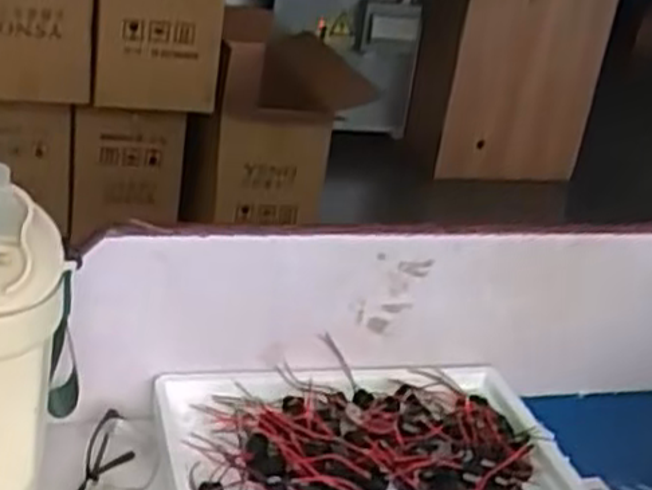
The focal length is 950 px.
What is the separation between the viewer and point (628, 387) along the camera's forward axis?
0.721 m

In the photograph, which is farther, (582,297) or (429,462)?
(582,297)

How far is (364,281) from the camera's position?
607 millimetres

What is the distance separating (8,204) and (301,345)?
22.4 cm

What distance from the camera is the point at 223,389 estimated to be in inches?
23.11

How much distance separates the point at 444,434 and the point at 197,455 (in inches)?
5.96

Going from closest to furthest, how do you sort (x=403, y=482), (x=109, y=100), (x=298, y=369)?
1. (x=403, y=482)
2. (x=298, y=369)
3. (x=109, y=100)

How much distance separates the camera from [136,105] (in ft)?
7.492

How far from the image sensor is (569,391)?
27.82 inches

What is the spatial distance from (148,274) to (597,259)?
0.306 m

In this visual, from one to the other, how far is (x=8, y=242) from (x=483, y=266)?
314 mm

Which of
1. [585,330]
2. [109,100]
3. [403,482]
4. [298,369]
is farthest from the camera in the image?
[109,100]

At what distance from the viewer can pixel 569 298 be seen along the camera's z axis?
66.8cm

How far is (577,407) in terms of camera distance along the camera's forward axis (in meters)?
0.707

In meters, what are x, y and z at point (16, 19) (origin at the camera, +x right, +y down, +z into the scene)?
(-0.692, -0.504, 2.109)

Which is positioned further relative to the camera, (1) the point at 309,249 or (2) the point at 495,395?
(2) the point at 495,395

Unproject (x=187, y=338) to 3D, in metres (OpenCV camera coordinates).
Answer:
(-0.087, 0.059, 0.589)

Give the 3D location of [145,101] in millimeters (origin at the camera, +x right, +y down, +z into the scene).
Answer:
(-433, -344, 2269)

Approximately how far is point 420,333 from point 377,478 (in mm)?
137

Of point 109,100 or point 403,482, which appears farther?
point 109,100

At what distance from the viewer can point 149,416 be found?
60.1cm

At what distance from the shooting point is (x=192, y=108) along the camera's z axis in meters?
2.384

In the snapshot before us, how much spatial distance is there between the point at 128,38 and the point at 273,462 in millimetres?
1786
